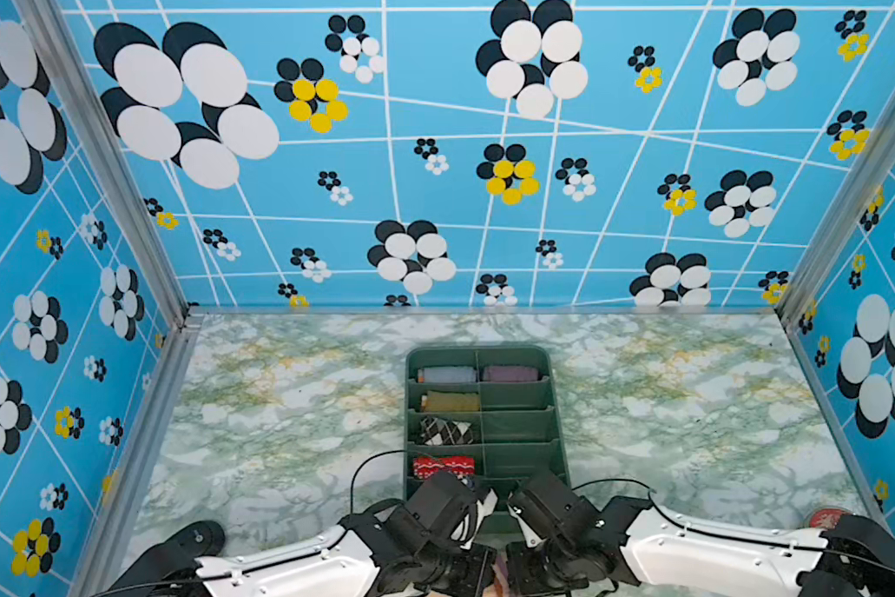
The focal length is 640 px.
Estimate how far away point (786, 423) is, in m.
1.060
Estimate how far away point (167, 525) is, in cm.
95.2
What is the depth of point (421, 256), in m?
1.180
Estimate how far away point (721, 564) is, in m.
0.539
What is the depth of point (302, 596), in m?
0.537
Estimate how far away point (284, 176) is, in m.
1.056
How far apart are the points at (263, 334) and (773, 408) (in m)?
0.911
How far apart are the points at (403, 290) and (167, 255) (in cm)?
43.5
